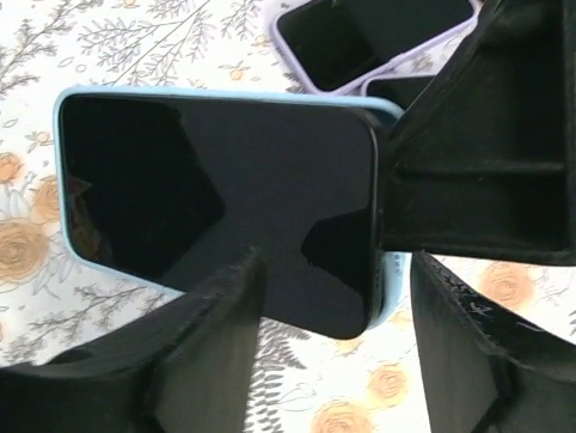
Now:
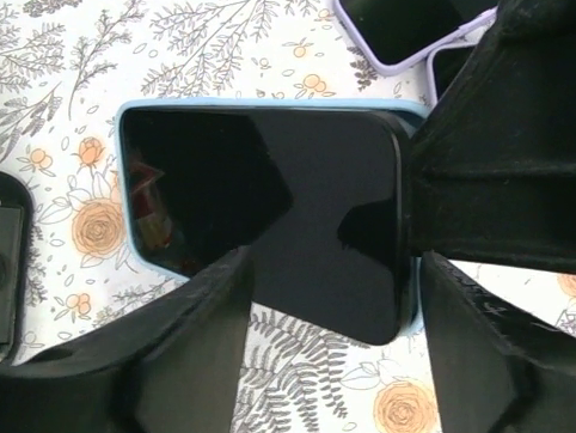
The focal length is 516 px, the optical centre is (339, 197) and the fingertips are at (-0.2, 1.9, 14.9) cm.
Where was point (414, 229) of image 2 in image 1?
[385, 223]
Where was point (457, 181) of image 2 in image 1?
[429, 178]
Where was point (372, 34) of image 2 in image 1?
[309, 61]
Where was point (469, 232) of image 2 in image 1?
[438, 227]
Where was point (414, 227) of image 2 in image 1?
[385, 222]
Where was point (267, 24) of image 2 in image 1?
[203, 46]
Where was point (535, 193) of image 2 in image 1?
[504, 191]
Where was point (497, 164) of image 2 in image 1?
[470, 162]
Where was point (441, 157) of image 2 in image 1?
[414, 154]
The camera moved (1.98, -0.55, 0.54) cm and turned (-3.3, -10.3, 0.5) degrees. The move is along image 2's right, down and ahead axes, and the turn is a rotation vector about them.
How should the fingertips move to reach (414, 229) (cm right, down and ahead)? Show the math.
Same point in image 1: (385, 223)
Lens distortion: small
Without the rotation = (385, 223) rotated by (3.3, 10.3, -0.5) degrees = (481, 193)
Disparity in x = 481 - 414 = 67 px
Pixels from centre = 481 - 339 = 142 px
Depth = (focal length * move right - pixels from centre * move ahead) / disparity = (516 * 1.98 - 142 * 0.54) / 67 = (1021.68 - 76.68) / 67 = 945 / 67 = 14.1 cm
Right of the camera = (x - centre x) * depth / focal length = (414 - 339) * 14.1 / 516 = 2.0 cm
Down from the camera = (y - centre y) * depth / focal length = (229 - 197) * 14.1 / 516 = 0.9 cm
From the fingertips = (right, down, depth) - fingertips = (2.0, 0.9, 14.1) - (-0.2, 1.9, 14.9) = (2.2, -1.0, -0.8) cm
Between the fingers? maybe
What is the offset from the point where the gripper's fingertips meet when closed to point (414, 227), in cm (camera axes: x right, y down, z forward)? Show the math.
Same point in image 1: (385, 222)
Lens distortion: small
Without the rotation = (385, 222) rotated by (3.3, 10.3, -0.5) degrees = (481, 192)
Disparity in x = 481 - 414 = 67 px
Pixels from centre = 481 - 339 = 142 px
Depth = (focal length * move right - pixels from centre * move ahead) / disparity = (516 * 1.98 - 142 * 0.54) / 67 = (1021.68 - 76.68) / 67 = 945 / 67 = 14.1 cm
Right of the camera = (x - centre x) * depth / focal length = (414 - 339) * 14.1 / 516 = 2.0 cm
Down from the camera = (y - centre y) * depth / focal length = (227 - 197) * 14.1 / 516 = 0.8 cm
From the fingertips = (right, down, depth) - fingertips = (2.0, 0.8, 14.1) - (-0.2, 1.9, 14.9) = (2.2, -1.1, -0.8) cm
Between the fingers? maybe
